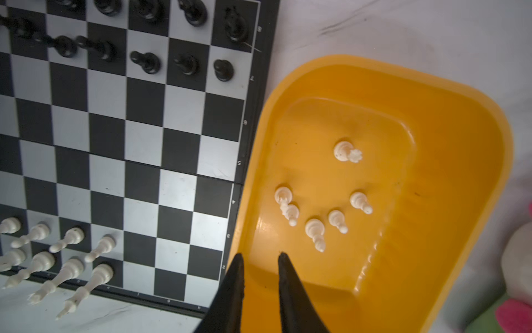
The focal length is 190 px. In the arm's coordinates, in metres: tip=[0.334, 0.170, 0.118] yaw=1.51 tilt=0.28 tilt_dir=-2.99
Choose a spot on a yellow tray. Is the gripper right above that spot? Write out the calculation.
Yellow tray: at (427, 128)
Where the gripper would land: (263, 190)
Offset right in the picture ≈ 0.142 m
Offset up in the picture ≈ 0.060 m
Picture right, in the arm's axes = (cos(yaw), sin(yaw)) = (cos(1.51), sin(1.51)) = (0.061, 0.998)
Picture up, in the arm's axes = (-sin(yaw), cos(yaw)) = (-0.998, 0.061)
Move = offset right × picture right + offset up × picture up = 0.142 × (0.061, 0.998) + 0.060 × (-0.998, 0.061) = (-0.051, 0.145) m
Target = tip + move = (0.334, 0.170) + (-0.051, 0.145) = (0.283, 0.315) m
Distance to move = √((-0.051)² + 0.145²) = 0.154 m
Lined up (within 0.02 m)? 0.154 ≥ 0.02, so no
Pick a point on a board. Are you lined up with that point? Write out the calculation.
Board: at (126, 147)
Where the gripper would land: (263, 190)
Offset right in the picture ≈ -0.130 m
Offset up in the picture ≈ 0.044 m
Picture right, in the arm's axes = (cos(yaw), sin(yaw)) = (cos(1.51), sin(1.51)) = (0.061, 0.998)
Picture up, in the arm's axes = (-sin(yaw), cos(yaw)) = (-0.998, 0.061)
Move = offset right × picture right + offset up × picture up = -0.130 × (0.061, 0.998) + 0.044 × (-0.998, 0.061) = (-0.052, -0.127) m
Target = tip + move = (0.334, 0.170) + (-0.052, -0.127) = (0.282, 0.043) m
Distance to move = √((-0.052)² + (-0.127)²) = 0.137 m
Lined up (within 0.02 m)? 0.137 ≥ 0.02, so no
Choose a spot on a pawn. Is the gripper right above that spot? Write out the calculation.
Pawn: at (39, 231)
Where the gripper would land: (263, 190)
Offset right in the picture ≈ -0.234 m
Offset up in the picture ≈ -0.039 m
Picture right, in the arm's axes = (cos(yaw), sin(yaw)) = (cos(1.51), sin(1.51)) = (0.061, 0.998)
Picture up, in the arm's axes = (-sin(yaw), cos(yaw)) = (-0.998, 0.061)
Move = offset right × picture right + offset up × picture up = -0.234 × (0.061, 0.998) + (-0.039) × (-0.998, 0.061) = (0.025, -0.236) m
Target = tip + move = (0.334, 0.170) + (0.025, -0.236) = (0.359, -0.066) m
Distance to move = √(0.025² + (-0.236)²) = 0.237 m
Lined up (within 0.02 m)? 0.237 ≥ 0.02, so no
